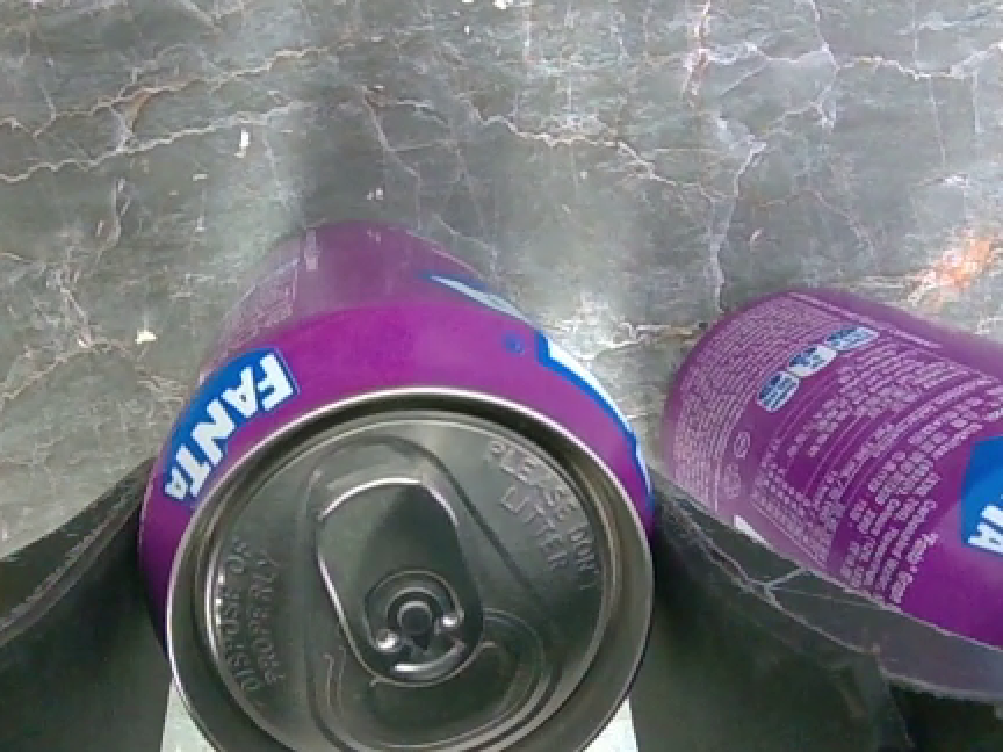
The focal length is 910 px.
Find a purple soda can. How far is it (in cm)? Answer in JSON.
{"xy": [395, 525], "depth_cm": 9.7}
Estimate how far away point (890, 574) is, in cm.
12.6
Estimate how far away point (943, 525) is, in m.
0.12
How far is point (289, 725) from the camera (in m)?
0.10
